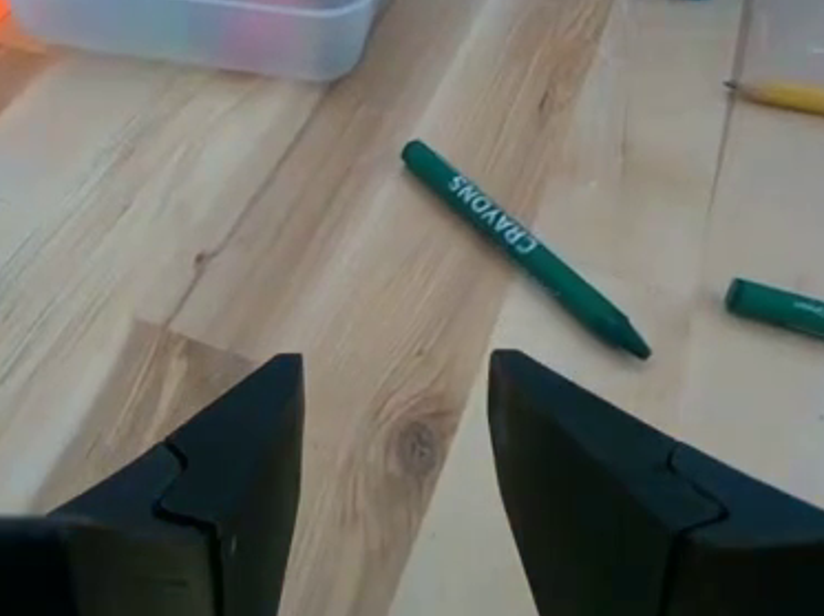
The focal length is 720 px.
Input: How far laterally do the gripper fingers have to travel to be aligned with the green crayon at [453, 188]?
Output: 23 mm to the right.
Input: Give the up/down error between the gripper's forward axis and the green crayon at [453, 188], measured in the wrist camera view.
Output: 6 mm up.
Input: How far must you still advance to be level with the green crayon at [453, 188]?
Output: 100 mm.
